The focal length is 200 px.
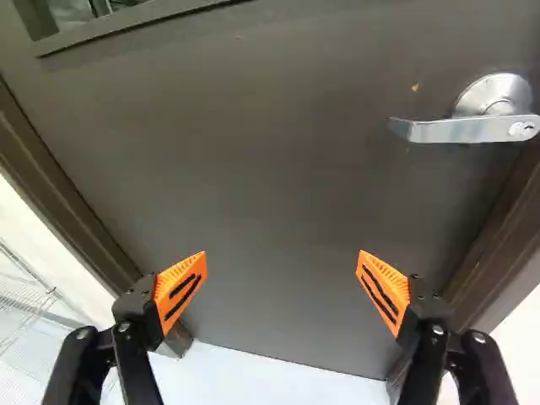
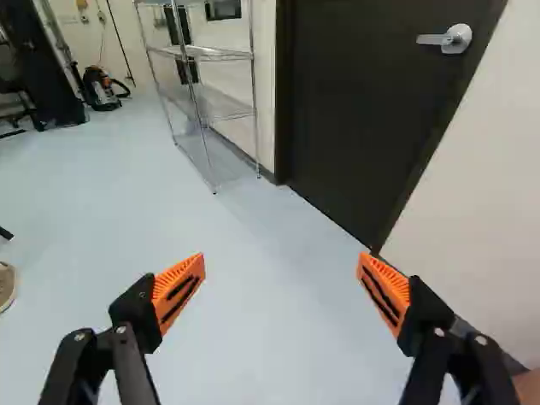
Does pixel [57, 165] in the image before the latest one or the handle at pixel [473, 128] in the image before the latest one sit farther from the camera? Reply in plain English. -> Pixel [57, 165] in the image before the latest one, I'd say.
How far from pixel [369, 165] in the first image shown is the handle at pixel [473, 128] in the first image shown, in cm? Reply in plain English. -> My estimate is 12.4 cm.
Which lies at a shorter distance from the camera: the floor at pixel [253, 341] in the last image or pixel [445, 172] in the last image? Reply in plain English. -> Pixel [445, 172] in the last image, it seems.
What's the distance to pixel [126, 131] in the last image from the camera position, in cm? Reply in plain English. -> Estimated at 266.1 cm.
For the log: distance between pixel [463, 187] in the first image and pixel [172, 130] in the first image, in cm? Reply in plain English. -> Approximately 47.6 cm.
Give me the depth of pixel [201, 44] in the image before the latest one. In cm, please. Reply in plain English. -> Estimated at 26.9 cm.
